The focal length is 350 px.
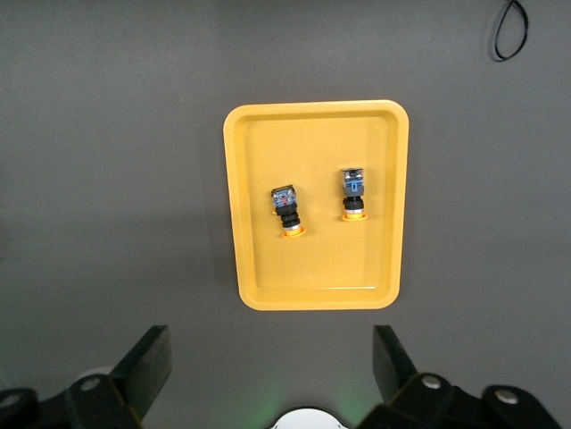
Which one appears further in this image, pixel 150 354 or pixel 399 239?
pixel 399 239

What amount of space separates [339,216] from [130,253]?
364 millimetres

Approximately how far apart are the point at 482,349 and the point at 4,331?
35.42 inches

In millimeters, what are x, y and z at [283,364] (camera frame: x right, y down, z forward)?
(-9, 281, 653)

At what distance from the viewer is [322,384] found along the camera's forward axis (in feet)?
2.174

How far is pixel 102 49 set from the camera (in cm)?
50.1

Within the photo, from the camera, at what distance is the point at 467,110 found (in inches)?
19.74

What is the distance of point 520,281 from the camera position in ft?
1.899

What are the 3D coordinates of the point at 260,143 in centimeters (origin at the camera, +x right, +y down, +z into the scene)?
(-4.3, -11.1, 52.9)

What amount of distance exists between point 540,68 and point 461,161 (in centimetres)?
15.8

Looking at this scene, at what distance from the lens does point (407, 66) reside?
488mm

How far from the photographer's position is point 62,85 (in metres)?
0.518

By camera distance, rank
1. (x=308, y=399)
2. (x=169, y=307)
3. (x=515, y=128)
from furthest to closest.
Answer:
(x=308, y=399) → (x=169, y=307) → (x=515, y=128)

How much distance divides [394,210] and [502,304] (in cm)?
27.3

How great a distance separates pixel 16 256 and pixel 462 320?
2.628 ft

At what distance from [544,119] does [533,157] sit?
5.6cm

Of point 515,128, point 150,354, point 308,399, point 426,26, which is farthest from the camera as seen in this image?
point 308,399

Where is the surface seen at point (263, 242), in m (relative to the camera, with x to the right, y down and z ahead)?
(-0.041, 0.045, 0.578)

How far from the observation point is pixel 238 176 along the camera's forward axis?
0.523 metres

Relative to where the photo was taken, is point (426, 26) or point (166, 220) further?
point (166, 220)

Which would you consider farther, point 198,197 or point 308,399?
point 308,399

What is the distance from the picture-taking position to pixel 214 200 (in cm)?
56.2

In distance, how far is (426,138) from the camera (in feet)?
1.694
